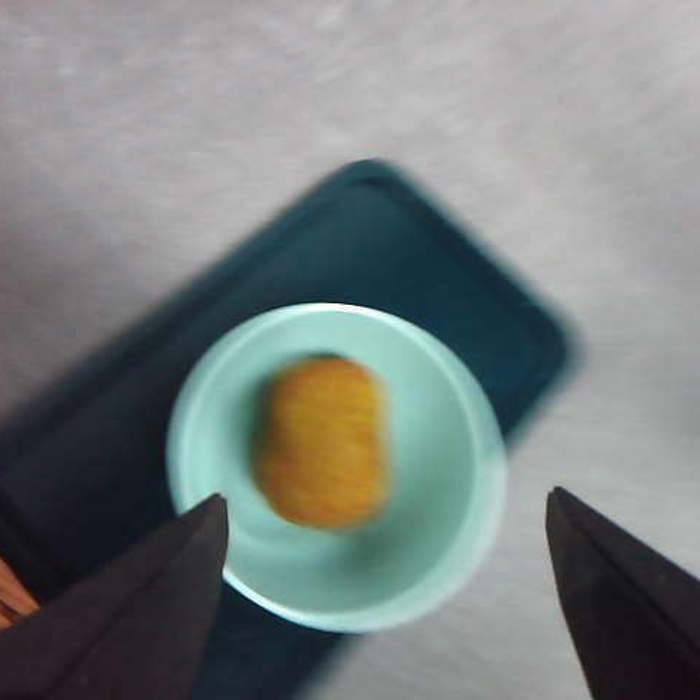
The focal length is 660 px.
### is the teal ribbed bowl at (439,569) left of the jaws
No

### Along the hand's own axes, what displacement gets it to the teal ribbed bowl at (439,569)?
1.8 cm to the right, 9.8 cm down, 10.5 cm forward

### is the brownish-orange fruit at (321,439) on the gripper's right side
No

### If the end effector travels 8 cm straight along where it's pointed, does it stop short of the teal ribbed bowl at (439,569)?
Yes

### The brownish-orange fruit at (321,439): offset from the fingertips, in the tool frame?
2.8 cm to the left, 5.5 cm down, 13.0 cm forward

